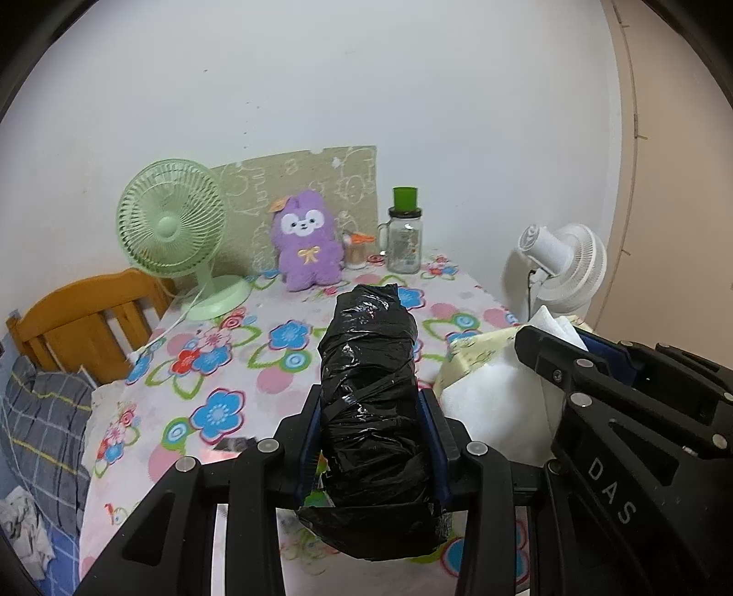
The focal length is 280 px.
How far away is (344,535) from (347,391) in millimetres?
51

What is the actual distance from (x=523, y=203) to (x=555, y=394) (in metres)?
0.857

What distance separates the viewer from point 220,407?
0.327 m

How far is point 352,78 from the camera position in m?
0.467

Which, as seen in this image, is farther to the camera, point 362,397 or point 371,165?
point 371,165

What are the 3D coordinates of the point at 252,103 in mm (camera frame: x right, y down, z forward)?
(-261, -481, 449)

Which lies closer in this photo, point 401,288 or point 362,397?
point 362,397

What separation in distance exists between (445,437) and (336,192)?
64.9 centimetres

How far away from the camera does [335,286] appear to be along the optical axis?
0.585m

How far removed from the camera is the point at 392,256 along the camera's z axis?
1.993ft

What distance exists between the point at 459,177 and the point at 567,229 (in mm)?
390

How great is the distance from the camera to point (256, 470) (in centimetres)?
6.1

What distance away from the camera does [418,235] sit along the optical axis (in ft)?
1.908

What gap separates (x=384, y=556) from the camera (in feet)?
0.235

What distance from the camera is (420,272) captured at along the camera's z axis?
0.624 metres

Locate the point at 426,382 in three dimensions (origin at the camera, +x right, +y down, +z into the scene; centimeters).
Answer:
(7.4, 8.0, 35.7)
